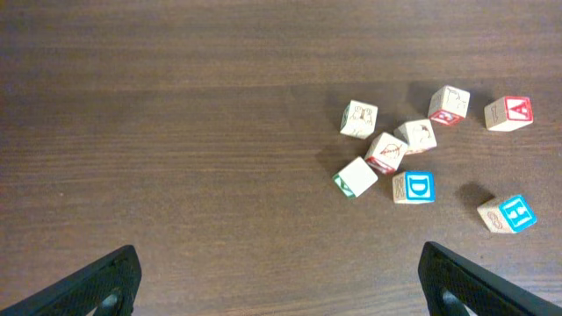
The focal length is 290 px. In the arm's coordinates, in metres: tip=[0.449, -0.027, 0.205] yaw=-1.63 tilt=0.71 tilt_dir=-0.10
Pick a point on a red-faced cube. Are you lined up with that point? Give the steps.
Red-faced cube: at (450, 99)
Where the gripper would land if lowered vertically: (273, 241)
Error right in the image ≈ 0.194 m
Error up in the image ≈ 0.154 m
Image right, in the arm's axes = (cos(yaw), sin(yaw)) = (cos(-1.63), sin(-1.63)) = (-0.059, -0.998)
Image up, in the arm's axes = (-sin(yaw), cos(yaw)) = (0.998, -0.059)
Move = error right × image right + error up × image up = 0.194 × (-0.059, -0.998) + 0.154 × (0.998, -0.059) = (0.142, -0.203) m
Target = tip + move = (0.449, -0.027) + (0.142, -0.203) = (0.591, -0.230) m
Length of the move = √(0.142² + (-0.203)²) = 0.248 m
Lined up (within 0.02 m)? 0.248 ≥ 0.02, so no
